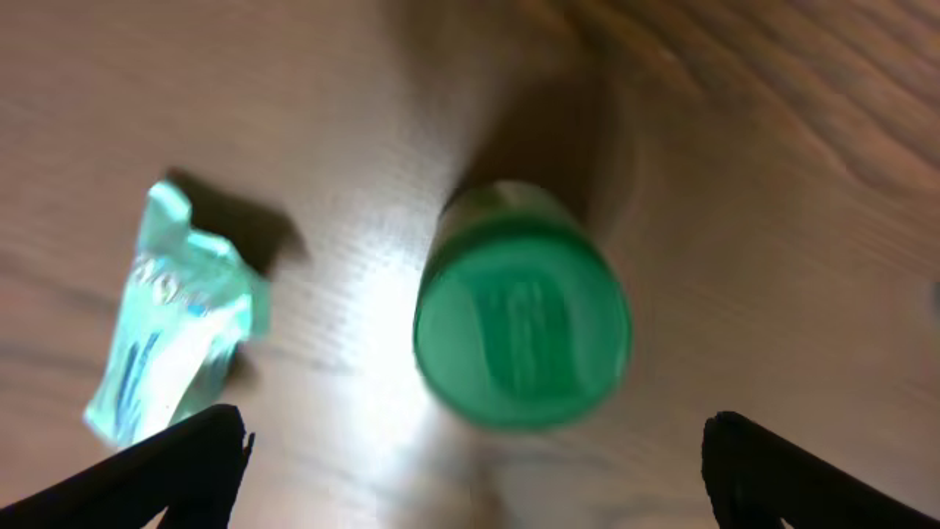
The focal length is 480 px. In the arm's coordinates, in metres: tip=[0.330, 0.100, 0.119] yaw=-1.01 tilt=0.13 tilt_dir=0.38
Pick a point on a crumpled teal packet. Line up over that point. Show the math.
Crumpled teal packet: at (168, 318)
Spot straight below the gripper: (467, 326)
Gap right in the picture ≈ -0.118 m
Gap up in the picture ≈ -0.018 m
Picture right, in the arm's axes = (cos(yaw), sin(yaw)) = (cos(-1.01), sin(-1.01)) = (0.532, -0.847)
Picture up, in the arm's axes = (-sin(yaw), cos(yaw)) = (0.847, 0.532)
Move = gap right · picture right + gap up · picture up = -0.118 · (0.532, -0.847) + (-0.018) · (0.847, 0.532) = (-0.078, 0.090) m
Target = tip + move = (0.330, 0.100) + (-0.078, 0.090) = (0.252, 0.190) m
Distance to move = √((-0.078)² + 0.090²) = 0.119 m
Lined up to begin with (within 0.02 m)? 0.119 ≥ 0.02, so no
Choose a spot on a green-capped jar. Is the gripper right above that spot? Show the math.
Green-capped jar: at (523, 326)
Spot straight below the gripper: (467, 326)
Gap right in the picture ≈ 0.017 m
Gap up in the picture ≈ 0.000 m
Picture right, in the arm's axes = (cos(yaw), sin(yaw)) = (cos(-1.01), sin(-1.01)) = (0.532, -0.847)
Picture up, in the arm's axes = (-sin(yaw), cos(yaw)) = (0.847, 0.532)
Move = gap right · picture right + gap up · picture up = 0.017 · (0.532, -0.847) + 0.000 · (0.847, 0.532) = (0.009, -0.014) m
Target = tip + move = (0.330, 0.100) + (0.009, -0.014) = (0.339, 0.086) m
Distance to move = √(0.009² + (-0.014)²) = 0.017 m
Lined up (within 0.02 m)? 0.017 < 0.02, so yes
